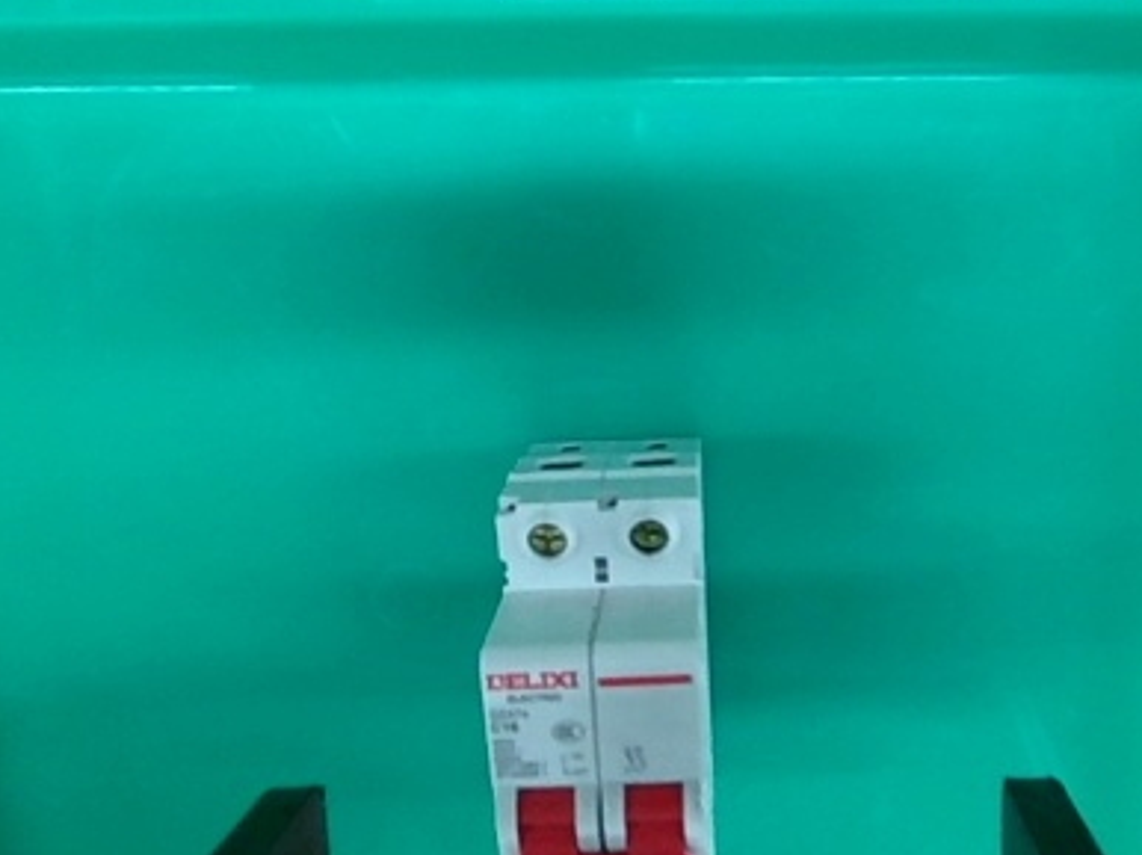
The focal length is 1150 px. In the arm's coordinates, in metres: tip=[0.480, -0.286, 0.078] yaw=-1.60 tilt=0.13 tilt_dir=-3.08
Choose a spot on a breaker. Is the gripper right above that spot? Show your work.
Breaker: pixel (605, 646)
Spot straight below the gripper: (670, 724)
Offset right in the picture: about -0.010 m
Offset up in the picture: about 0.012 m
Picture right, in the arm's axes = (cos(yaw), sin(yaw)) = (cos(-1.60), sin(-1.60)) = (-0.029, -1.000)
Picture up, in the arm's axes = (-sin(yaw), cos(yaw)) = (1.000, -0.029)
Move = offset right * picture right + offset up * picture up = -0.010 * (-0.029, -1.000) + 0.012 * (1.000, -0.029) = (0.012, 0.010) m
Goal = tip + move = (0.480, -0.286) + (0.012, 0.010) = (0.492, -0.276) m
Distance to move = sqrt(0.012^2 + 0.010^2) = 0.016 m
Lined up (within 0.02 m)? 0.016 < 0.02, so yes
